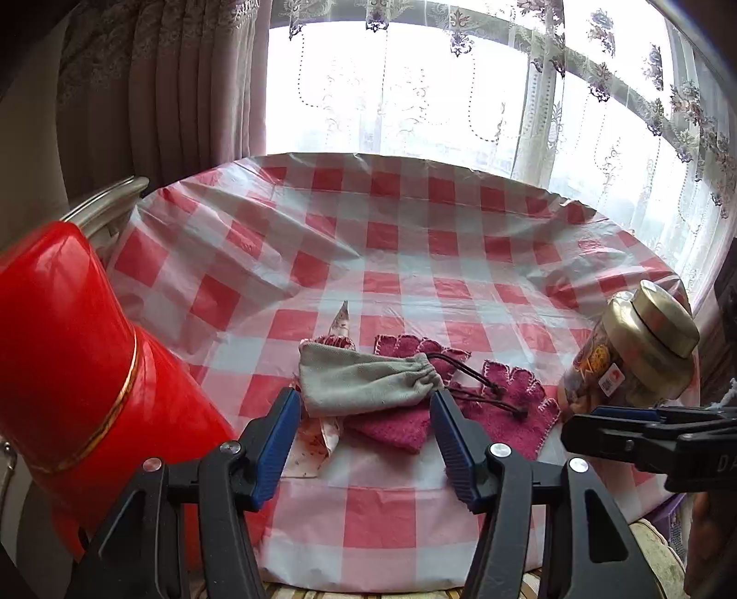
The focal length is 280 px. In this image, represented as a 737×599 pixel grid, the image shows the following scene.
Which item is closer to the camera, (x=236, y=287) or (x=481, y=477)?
(x=481, y=477)

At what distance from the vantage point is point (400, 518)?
182 mm

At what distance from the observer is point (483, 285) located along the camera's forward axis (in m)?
0.448

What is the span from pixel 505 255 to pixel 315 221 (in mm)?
360

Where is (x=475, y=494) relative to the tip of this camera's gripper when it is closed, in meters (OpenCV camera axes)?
(0.031, 0.013, -0.069)

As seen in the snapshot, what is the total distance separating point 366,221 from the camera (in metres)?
0.496

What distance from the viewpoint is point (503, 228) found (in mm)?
497

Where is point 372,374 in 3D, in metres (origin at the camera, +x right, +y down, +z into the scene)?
(0.008, 0.052, 0.256)

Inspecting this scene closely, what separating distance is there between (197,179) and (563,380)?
0.568 meters

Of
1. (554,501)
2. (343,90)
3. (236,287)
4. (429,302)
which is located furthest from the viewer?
(343,90)

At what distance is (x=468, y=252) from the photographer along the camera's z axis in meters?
0.490

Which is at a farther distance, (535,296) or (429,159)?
(429,159)

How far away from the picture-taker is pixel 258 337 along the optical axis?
33.0 centimetres

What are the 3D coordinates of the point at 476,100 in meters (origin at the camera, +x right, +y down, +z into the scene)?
(0.242, -0.464, 0.436)

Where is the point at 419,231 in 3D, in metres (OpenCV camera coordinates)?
(0.104, -0.158, 0.501)

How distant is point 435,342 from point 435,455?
130mm

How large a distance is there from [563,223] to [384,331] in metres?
0.488

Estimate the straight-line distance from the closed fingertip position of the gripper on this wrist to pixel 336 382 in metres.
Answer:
0.116

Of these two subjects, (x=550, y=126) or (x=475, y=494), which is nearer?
(x=475, y=494)

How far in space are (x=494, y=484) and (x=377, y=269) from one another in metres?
0.418

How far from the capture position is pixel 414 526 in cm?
17.7

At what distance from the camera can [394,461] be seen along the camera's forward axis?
222mm

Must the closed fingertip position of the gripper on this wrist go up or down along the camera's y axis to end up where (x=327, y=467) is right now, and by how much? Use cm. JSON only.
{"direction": "down", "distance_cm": 9.2}

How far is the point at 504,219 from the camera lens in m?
0.500

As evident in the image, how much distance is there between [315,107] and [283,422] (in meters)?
0.636

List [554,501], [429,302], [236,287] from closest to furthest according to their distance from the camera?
[554,501]
[236,287]
[429,302]

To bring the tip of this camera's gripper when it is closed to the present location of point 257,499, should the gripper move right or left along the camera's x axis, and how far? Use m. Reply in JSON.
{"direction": "left", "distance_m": 0.029}
